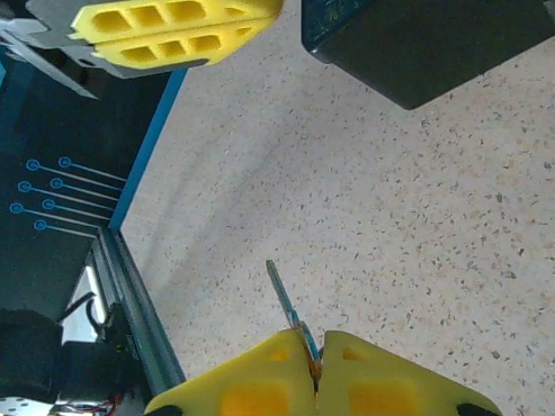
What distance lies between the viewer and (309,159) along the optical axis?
0.347m

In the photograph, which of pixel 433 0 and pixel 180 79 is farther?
pixel 180 79

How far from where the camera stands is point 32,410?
0.456 m

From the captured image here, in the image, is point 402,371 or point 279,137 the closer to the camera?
point 402,371

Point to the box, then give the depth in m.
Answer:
[400,20], 0.198 m

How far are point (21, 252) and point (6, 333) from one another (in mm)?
329

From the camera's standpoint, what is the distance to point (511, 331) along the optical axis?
0.625 feet

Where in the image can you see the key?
(284, 305)

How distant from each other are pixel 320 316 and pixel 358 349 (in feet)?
0.705

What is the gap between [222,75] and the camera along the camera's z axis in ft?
1.748

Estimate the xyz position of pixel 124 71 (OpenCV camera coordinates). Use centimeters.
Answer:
(-5.5, -5.0, 16.3)

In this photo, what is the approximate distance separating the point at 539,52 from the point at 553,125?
0.043m

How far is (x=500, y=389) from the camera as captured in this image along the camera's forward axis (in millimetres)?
188

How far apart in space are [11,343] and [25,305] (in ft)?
1.209

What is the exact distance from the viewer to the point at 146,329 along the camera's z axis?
19.82 inches

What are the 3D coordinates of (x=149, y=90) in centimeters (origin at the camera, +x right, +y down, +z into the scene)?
(-20.7, -19.1, 72.5)

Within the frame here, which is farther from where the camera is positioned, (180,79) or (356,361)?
(180,79)

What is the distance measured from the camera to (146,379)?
1.541 ft

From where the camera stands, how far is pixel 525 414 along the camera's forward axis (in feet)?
0.584
